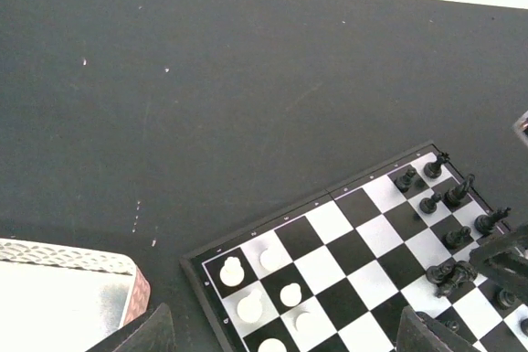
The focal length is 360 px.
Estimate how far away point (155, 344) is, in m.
0.082
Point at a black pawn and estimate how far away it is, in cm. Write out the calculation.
Position in the image: (403, 181)
Endpoints: (398, 188), (415, 171)
Size in pixels = √((415 − 398)² + (188 − 171)²) = 24 px
True size ≈ 2.3 cm
Depth = focal length × true size / size in pixels = 360 × 2.3 / 24 = 34.5 cm
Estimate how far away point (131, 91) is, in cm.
37.0
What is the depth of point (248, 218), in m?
0.318
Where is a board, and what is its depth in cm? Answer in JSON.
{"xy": [358, 245], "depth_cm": 30.4}
